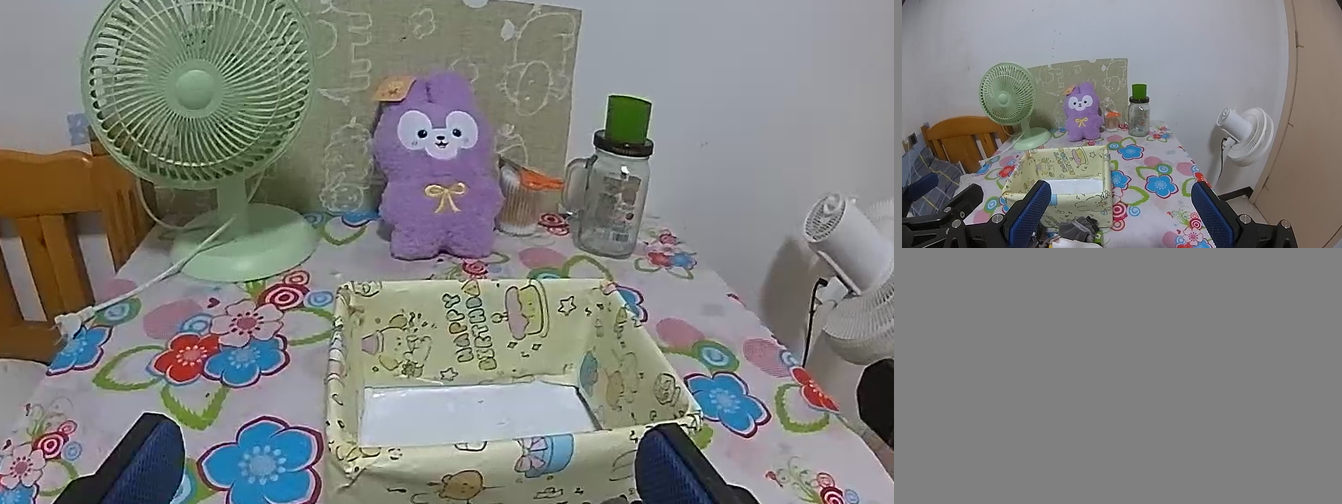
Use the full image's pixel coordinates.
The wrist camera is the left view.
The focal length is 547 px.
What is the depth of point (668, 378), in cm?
28.3
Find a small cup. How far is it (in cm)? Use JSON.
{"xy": [520, 201], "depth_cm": 65.2}
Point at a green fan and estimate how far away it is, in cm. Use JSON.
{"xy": [201, 105], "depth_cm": 42.5}
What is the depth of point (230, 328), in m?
0.483
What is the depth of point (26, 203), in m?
0.642
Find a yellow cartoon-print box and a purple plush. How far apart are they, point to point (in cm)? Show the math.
Yellow cartoon-print box: pixel (495, 469), depth ≈ 23.5 cm
Purple plush: pixel (440, 180), depth ≈ 58.7 cm
Offset across the image ≈ 18.3 cm
Depth offset = 58.7 − 23.5 = 35.2 cm
Distance = √(offset across the image² + depth offset²) = √(18.3² + 35.2²) = 39.7 cm
